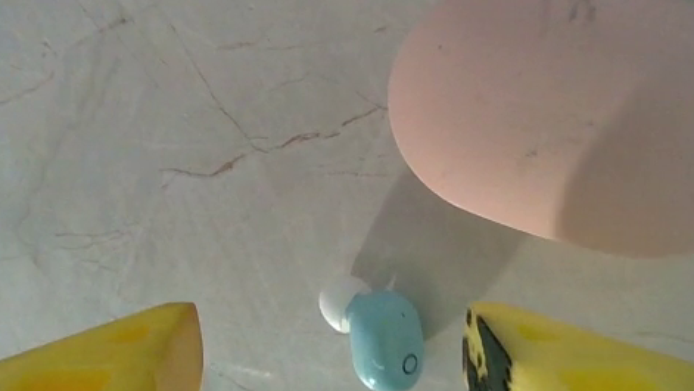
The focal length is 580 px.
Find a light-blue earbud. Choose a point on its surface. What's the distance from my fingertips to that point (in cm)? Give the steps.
Where the fingertips would meet: pixel (330, 332), depth: about 9.3 cm
Light-blue earbud: pixel (382, 322), depth: about 12.2 cm
Forward = object depth - fingertip depth = 12.2 - 9.3 = 2.9 cm
Right of the fingertips: about 1.1 cm
Down from the fingertips: about 0.9 cm
Total distance = sqrt(forward^2 + right^2 + down^2) = sqrt(2.9^2 + 1.1^2 + 0.9^2) = 3.2 cm
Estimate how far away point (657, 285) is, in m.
0.107
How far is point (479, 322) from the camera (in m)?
0.083
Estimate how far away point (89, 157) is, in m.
0.178
